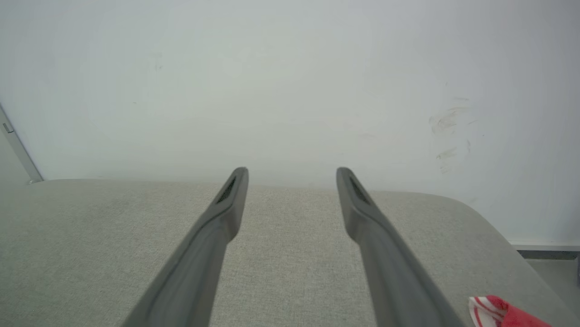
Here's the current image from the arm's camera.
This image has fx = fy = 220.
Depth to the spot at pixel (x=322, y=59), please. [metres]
Close to 0.516 m.
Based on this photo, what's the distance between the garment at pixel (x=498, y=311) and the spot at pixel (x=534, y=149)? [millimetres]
My estimate is 546 mm.
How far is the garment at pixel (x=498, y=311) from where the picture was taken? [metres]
Approximately 0.215 m.
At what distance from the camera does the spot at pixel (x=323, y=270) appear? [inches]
11.3 in from the camera.
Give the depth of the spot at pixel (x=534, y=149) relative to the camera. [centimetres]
Approximately 53.1 cm.
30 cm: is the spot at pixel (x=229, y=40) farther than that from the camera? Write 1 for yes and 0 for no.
1
